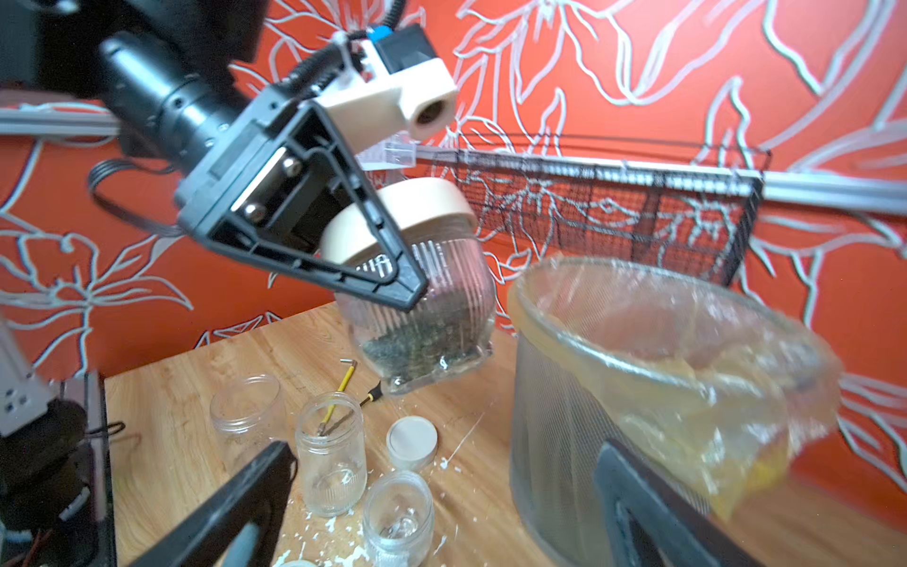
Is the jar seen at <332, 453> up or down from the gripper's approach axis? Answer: Down.
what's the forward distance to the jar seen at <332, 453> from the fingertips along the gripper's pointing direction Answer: 18.2 centimeters.
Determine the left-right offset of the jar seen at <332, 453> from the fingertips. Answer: 13.3 centimeters left.
